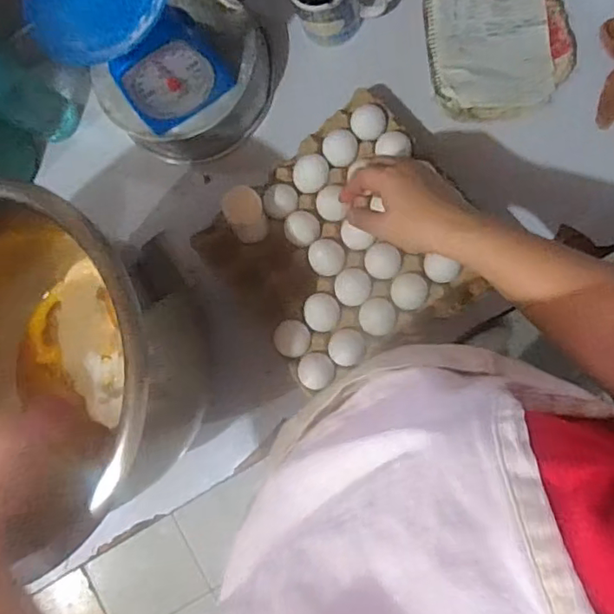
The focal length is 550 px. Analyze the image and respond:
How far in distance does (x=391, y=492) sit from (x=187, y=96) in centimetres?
56.9

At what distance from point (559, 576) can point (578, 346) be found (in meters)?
0.27

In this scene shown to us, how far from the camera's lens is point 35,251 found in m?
0.80

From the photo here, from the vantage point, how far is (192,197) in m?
0.78

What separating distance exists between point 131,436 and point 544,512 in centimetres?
33.6

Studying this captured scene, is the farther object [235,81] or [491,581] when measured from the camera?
[235,81]

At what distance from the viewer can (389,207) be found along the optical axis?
1.702 ft

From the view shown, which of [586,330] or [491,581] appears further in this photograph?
[586,330]

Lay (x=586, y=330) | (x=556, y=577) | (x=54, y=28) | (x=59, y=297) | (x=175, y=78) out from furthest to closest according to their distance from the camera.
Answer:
(x=59, y=297) > (x=175, y=78) > (x=54, y=28) > (x=586, y=330) > (x=556, y=577)

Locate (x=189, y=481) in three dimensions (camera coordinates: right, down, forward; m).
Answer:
(-0.152, 0.227, 0.735)

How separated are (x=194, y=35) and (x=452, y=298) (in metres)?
0.44

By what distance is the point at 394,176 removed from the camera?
51.6cm

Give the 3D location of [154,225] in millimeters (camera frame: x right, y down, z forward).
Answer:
(-216, -117, 791)

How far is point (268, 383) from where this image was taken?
738 millimetres

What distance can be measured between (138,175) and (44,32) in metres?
0.27

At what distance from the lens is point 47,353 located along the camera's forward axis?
0.74 m

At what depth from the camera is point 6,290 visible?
76.8 centimetres

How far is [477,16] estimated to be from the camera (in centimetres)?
68.5

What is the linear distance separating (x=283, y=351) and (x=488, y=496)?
449mm

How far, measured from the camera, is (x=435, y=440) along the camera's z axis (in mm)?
265

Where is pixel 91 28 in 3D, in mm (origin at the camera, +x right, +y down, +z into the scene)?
(-221, -288, 566)

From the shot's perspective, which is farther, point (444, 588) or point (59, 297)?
point (59, 297)

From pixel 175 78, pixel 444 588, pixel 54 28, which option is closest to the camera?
pixel 444 588
